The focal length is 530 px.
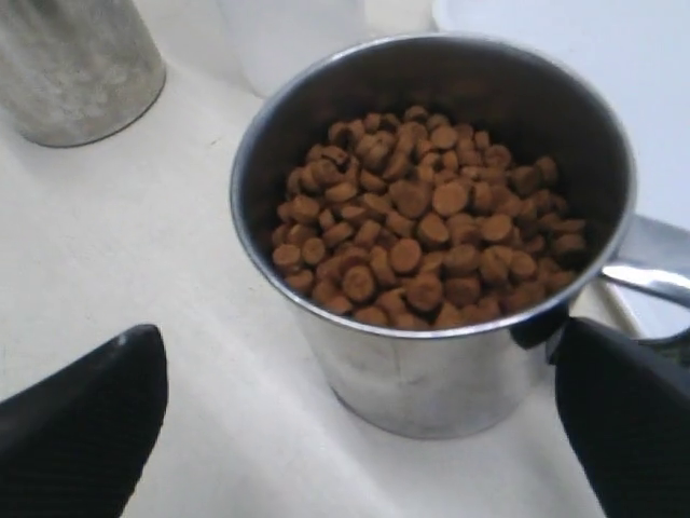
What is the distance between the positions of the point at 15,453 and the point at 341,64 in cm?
10.5

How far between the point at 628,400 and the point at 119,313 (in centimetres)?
16.9

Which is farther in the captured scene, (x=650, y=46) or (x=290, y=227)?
(x=650, y=46)

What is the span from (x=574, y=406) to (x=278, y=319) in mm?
104

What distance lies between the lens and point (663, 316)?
16.8 centimetres

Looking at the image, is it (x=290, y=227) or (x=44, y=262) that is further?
(x=44, y=262)

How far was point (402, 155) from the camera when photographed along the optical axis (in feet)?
0.441

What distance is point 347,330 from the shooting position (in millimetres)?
100

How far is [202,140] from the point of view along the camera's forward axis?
0.245 meters

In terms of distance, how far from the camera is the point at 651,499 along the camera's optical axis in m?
0.086

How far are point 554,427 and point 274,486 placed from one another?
0.275 ft

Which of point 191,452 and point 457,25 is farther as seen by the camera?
point 457,25

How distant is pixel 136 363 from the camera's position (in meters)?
0.105

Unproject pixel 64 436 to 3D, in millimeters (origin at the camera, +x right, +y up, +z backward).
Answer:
(-42, -30, -81)

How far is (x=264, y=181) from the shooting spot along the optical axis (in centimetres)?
13.0

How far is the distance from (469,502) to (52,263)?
178 mm

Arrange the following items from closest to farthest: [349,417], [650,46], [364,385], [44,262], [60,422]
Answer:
1. [60,422]
2. [364,385]
3. [349,417]
4. [44,262]
5. [650,46]

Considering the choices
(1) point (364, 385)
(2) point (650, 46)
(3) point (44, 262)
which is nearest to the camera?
(1) point (364, 385)

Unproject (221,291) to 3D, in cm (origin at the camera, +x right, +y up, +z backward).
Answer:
(-4.5, -2.0, -19.8)

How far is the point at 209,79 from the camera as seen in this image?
0.886 ft

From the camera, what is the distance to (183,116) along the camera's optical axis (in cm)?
25.7

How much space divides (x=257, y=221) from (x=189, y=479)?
0.089 meters

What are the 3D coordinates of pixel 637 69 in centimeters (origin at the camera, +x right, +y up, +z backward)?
(12.7, 7.2, -23.1)
